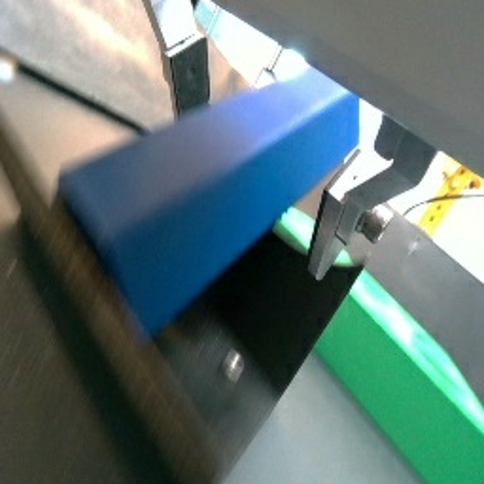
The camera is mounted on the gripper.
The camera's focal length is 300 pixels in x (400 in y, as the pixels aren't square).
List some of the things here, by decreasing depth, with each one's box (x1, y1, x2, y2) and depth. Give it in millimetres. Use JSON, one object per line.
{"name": "yellow perforated bracket", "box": [418, 157, 482, 236], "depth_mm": 533}
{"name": "green plastic block", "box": [276, 210, 484, 484], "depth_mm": 218}

